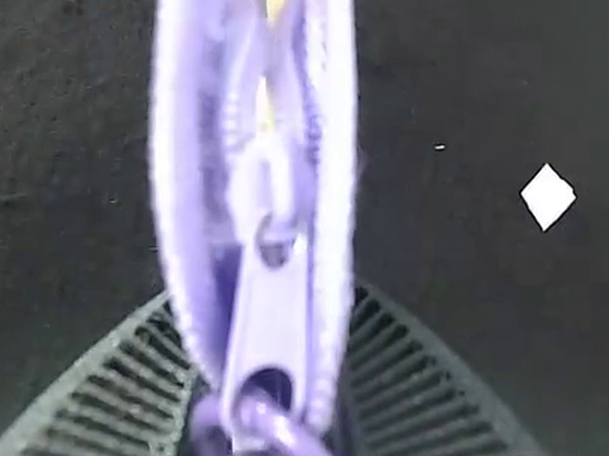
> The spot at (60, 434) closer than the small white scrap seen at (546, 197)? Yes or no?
Yes.
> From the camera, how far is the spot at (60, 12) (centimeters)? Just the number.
29.1
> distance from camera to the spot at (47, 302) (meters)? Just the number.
0.277
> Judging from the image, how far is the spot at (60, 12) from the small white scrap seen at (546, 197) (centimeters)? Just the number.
23.3
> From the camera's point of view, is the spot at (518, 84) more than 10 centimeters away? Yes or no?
Yes.
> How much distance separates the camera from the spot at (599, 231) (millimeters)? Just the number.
317
